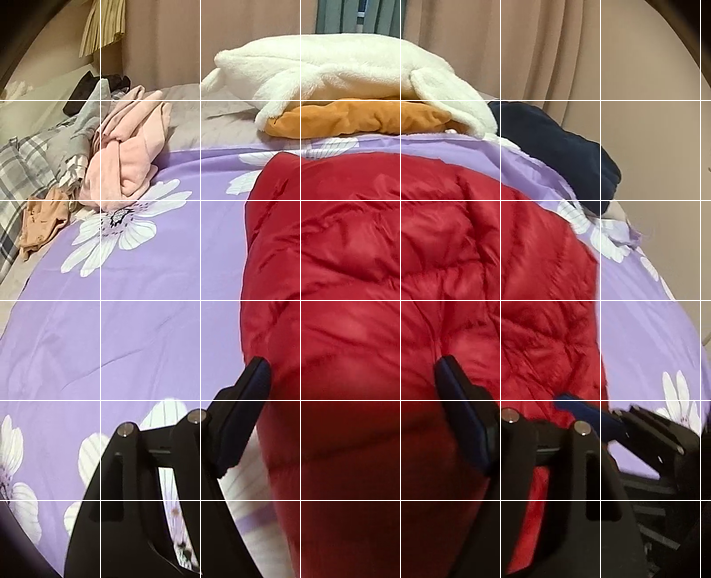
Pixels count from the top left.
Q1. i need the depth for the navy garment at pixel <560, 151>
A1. 36.5 centimetres.

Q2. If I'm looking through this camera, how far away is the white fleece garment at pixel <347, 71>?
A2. 32.5 centimetres.

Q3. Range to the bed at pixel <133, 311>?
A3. 20.2 centimetres.

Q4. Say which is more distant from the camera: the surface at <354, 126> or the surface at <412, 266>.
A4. The surface at <354, 126>.

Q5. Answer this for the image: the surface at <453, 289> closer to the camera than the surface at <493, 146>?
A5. Yes.

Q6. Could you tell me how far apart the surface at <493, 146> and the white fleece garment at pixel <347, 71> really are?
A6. 26.3 centimetres.

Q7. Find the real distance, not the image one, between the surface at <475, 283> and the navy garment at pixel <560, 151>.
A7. 50.3 centimetres.

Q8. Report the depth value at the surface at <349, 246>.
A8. 10.0 centimetres.

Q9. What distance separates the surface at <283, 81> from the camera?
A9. 31.2 centimetres.

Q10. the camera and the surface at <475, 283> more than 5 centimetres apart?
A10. Yes.

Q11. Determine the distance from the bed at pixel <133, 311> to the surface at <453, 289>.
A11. 27.6 centimetres.

